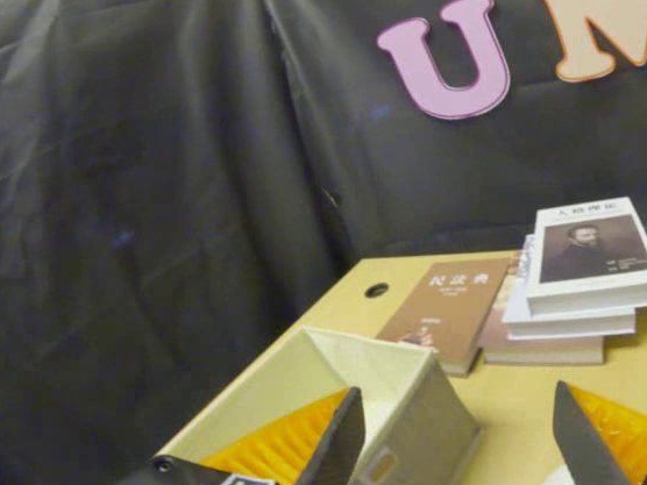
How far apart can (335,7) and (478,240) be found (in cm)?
86.3

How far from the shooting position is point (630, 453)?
63 mm

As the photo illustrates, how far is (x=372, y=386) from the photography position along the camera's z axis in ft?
1.411

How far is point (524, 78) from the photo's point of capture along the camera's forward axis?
663mm

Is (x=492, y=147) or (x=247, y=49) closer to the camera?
(x=492, y=147)

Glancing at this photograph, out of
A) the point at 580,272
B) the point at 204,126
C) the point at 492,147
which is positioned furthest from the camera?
the point at 204,126

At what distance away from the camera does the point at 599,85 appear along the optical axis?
0.549m

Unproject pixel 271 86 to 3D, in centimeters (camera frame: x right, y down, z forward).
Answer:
(-18.4, -50.5, 103.0)

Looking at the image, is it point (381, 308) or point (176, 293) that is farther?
point (176, 293)

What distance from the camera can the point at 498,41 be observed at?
655 mm

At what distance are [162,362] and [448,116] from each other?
0.974m

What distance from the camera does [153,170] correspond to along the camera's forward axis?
87.9 cm

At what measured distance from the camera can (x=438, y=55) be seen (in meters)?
0.778

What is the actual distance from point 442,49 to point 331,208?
0.609m

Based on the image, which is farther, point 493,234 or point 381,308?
point 493,234

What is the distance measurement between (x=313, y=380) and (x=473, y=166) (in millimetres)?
690

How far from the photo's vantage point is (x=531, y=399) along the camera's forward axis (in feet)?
1.176

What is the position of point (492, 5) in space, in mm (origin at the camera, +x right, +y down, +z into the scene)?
(302, -594, 611)

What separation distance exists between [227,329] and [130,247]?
34.8 cm

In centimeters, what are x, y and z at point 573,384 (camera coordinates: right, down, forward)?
(27.3, 19.5, 34.3)

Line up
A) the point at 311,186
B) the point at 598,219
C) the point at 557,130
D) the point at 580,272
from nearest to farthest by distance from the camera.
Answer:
the point at 580,272 < the point at 598,219 < the point at 557,130 < the point at 311,186

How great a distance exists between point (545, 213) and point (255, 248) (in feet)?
2.481

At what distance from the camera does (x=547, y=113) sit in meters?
0.666
